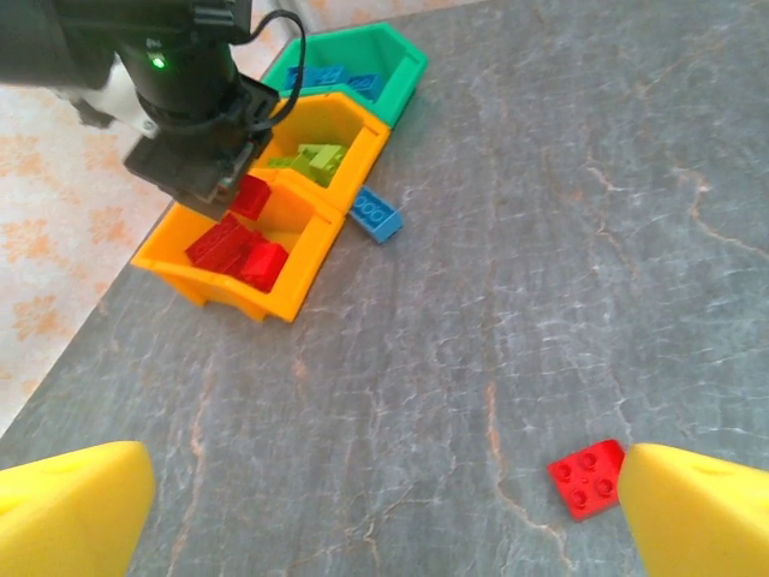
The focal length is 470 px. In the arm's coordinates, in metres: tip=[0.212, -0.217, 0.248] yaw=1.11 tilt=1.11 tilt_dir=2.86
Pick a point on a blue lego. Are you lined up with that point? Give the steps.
Blue lego: pixel (373, 213)
Spot straight below the gripper: (530, 575)
Error right in the picture ≈ -0.090 m
Error up in the picture ≈ 0.303 m
Picture right, in the arm's axes = (cos(yaw), sin(yaw)) = (cos(1.11), sin(1.11)) = (0.445, 0.896)
Picture up, in the arm's axes = (-sin(yaw), cos(yaw)) = (-0.896, 0.445)
Move = error right · picture right + error up · picture up = -0.090 · (0.445, 0.896) + 0.303 · (-0.896, 0.445) = (-0.312, 0.054) m
Target = tip + move = (0.212, -0.217) + (-0.312, 0.054) = (-0.100, -0.163) m
Length of the move = √((-0.312)² + 0.054²) = 0.317 m
Lined up (within 0.02 m)? 0.317 ≥ 0.02, so no
